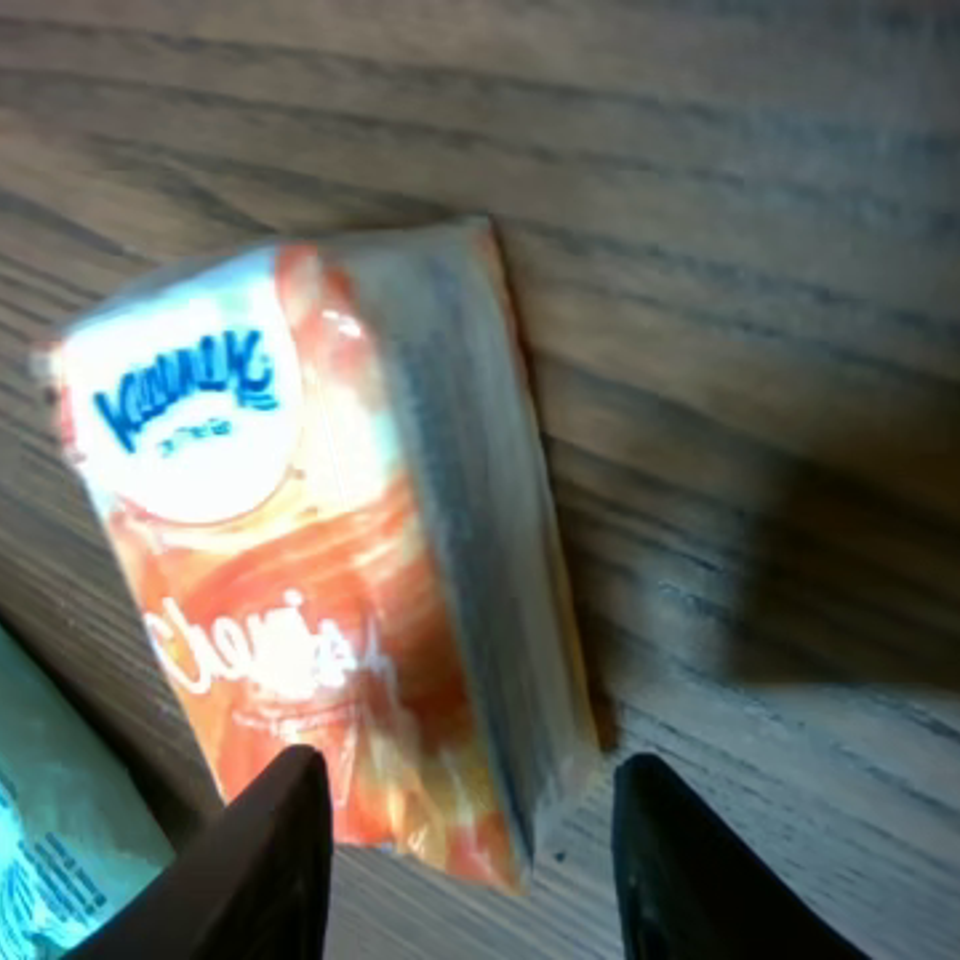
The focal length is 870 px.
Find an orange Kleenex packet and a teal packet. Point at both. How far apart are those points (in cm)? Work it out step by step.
Orange Kleenex packet: pixel (294, 414), depth ≈ 8.7 cm
Teal packet: pixel (4, 844), depth ≈ 16.4 cm
Difference in the image plane ≈ 10.5 cm
Depth difference = 16.4 - 8.7 = 7.7 cm
Total distance = √(difference in the image plane² + depth difference²) = √(10.5² + 7.7²) = 13.0 cm
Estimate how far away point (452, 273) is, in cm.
9.0
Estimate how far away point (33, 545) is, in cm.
17.1
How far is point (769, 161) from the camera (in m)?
0.080
